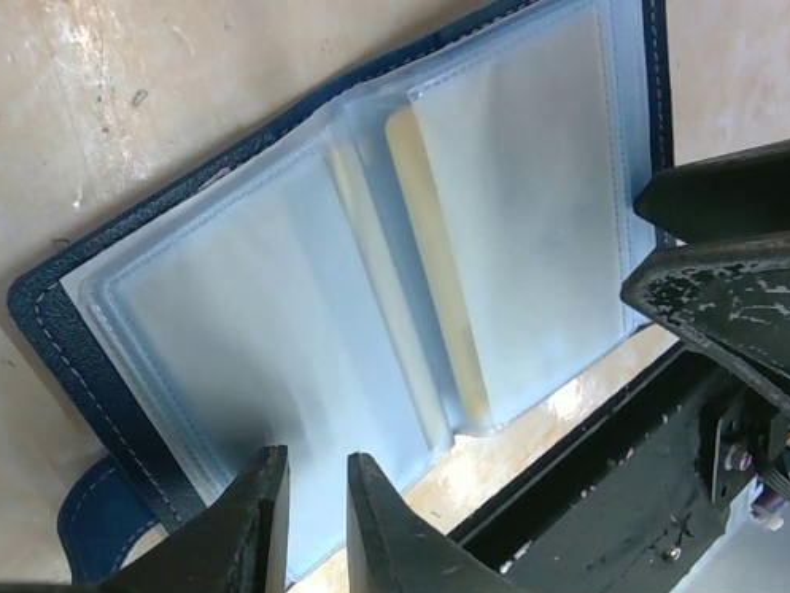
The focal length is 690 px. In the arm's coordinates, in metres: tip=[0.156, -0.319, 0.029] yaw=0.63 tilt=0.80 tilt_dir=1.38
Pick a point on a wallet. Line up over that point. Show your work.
Wallet: at (348, 294)
Spot straight below the gripper: (271, 445)
Offset right in the picture ≈ 0.013 m
Offset up in the picture ≈ 0.036 m
Picture right, in the arm's axes = (cos(yaw), sin(yaw)) = (cos(0.63), sin(0.63)) = (0.808, 0.589)
Picture up, in the arm's axes = (-sin(yaw), cos(yaw)) = (-0.589, 0.808)
Move = offset right × picture right + offset up × picture up = 0.013 × (0.808, 0.589) + 0.036 × (-0.589, 0.808) = (-0.011, 0.037) m
Target = tip + move = (0.156, -0.319) + (-0.011, 0.037) = (0.145, -0.282) m
Distance to move = √((-0.011)² + 0.037²) = 0.039 m
Lined up before moving (within 0.02 m)? 0.039 ≥ 0.02, so no
